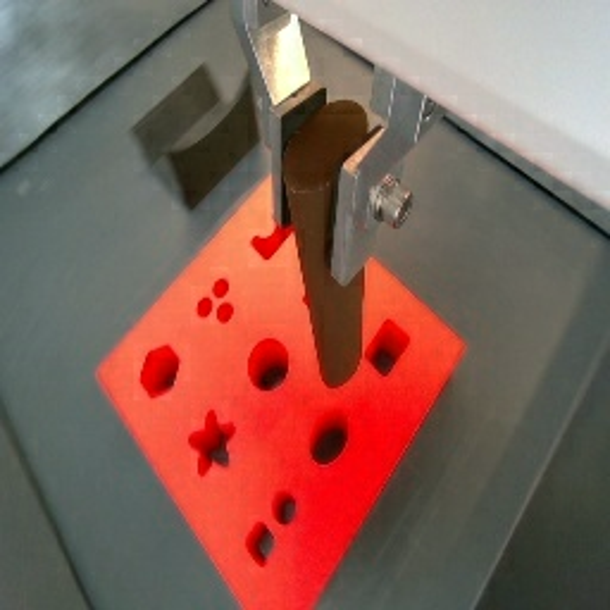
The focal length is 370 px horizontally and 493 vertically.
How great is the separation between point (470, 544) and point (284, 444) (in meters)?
0.165

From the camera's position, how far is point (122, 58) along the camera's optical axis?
535 mm

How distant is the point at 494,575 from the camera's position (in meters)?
0.292

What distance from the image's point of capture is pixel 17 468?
340 mm

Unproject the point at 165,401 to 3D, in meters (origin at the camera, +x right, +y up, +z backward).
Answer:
(-0.111, -0.059, -0.311)

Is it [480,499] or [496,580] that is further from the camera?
[480,499]

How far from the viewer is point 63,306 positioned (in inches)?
16.15

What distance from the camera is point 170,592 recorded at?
30.6cm

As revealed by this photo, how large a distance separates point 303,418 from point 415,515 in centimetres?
11.6

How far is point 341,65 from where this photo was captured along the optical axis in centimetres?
51.3

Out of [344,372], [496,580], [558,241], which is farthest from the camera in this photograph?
[558,241]

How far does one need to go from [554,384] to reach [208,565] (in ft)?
1.090

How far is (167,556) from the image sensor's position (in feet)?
1.036

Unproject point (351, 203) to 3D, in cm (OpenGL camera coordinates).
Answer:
(1.6, 2.4, -11.3)

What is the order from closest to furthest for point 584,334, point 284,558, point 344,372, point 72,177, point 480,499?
point 344,372 → point 284,558 → point 480,499 → point 584,334 → point 72,177

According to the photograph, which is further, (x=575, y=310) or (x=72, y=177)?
(x=72, y=177)

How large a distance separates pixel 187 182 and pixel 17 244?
22.0 cm

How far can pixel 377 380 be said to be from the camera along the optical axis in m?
0.306

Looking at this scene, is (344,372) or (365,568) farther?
(365,568)

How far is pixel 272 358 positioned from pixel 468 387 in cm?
18.4

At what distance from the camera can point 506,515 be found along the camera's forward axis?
308 mm

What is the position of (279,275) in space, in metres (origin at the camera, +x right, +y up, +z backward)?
(-0.017, 0.022, -0.346)

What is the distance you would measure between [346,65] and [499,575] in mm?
474
